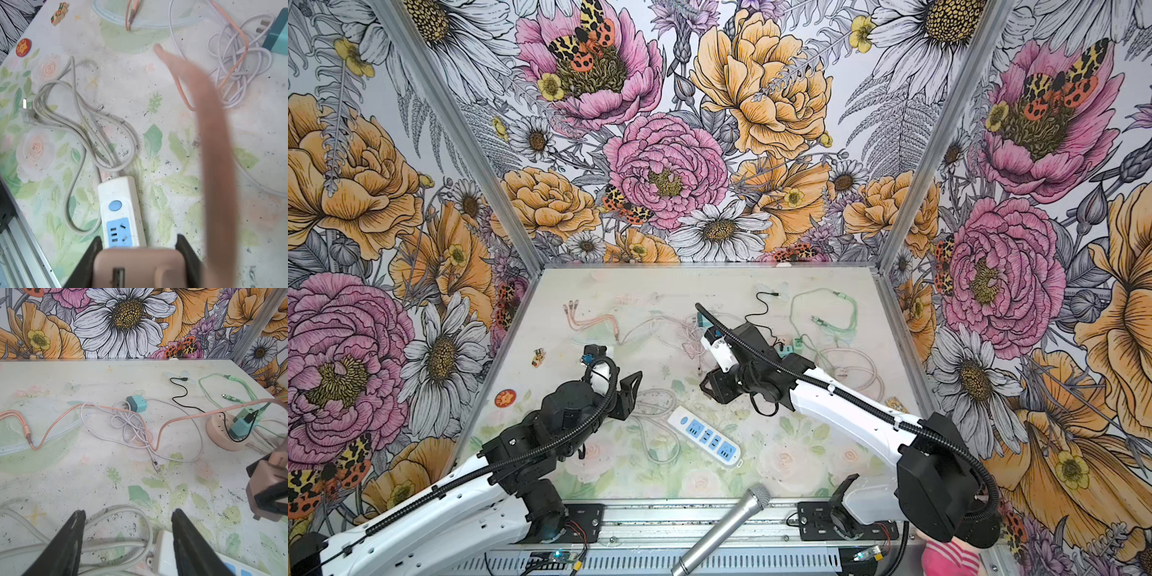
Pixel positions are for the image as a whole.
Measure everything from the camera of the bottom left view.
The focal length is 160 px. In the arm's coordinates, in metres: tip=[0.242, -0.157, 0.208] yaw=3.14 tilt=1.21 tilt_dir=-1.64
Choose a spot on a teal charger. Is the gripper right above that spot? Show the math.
Teal charger: at (136, 404)
Spot straight below the gripper: (105, 560)
Offset right in the image ≈ 0.053 m
Offset up in the image ≈ 0.296 m
Image right, in the arm's axes = (cos(yaw), sin(yaw)) = (cos(3.14), sin(3.14)) = (-1.000, 0.002)
Image up, in the arm's axes = (-sin(yaw), cos(yaw)) = (-0.002, -1.000)
Move = offset right × image right + offset up × image up = 0.053 × (-1.000, 0.002) + 0.296 × (-0.002, -1.000) = (-0.054, -0.296) m
Goal = tip + move = (0.242, -0.157) + (-0.054, -0.296) = (0.188, -0.453) m
Distance to move = √((-0.054)² + (-0.296)²) = 0.301 m
Lined up (within 0.02 m)? 0.301 ≥ 0.02, so no
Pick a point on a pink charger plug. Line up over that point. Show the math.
Pink charger plug: at (268, 478)
Spot straight below the gripper: (105, 560)
Offset right in the image ≈ 0.156 m
Offset up in the image ≈ 0.050 m
Image right, in the arm's axes = (cos(yaw), sin(yaw)) = (cos(3.14), sin(3.14)) = (-1.000, 0.002)
Image up, in the arm's axes = (-sin(yaw), cos(yaw)) = (-0.002, -1.000)
Move = offset right × image right + offset up × image up = 0.156 × (-1.000, 0.002) + 0.050 × (-0.002, -1.000) = (-0.156, -0.050) m
Goal = tip + move = (0.242, -0.157) + (-0.156, -0.050) = (0.086, -0.207) m
Distance to move = √((-0.156)² + (-0.050)²) = 0.164 m
Lined up already (within 0.02 m)? 0.164 ≥ 0.02, so no
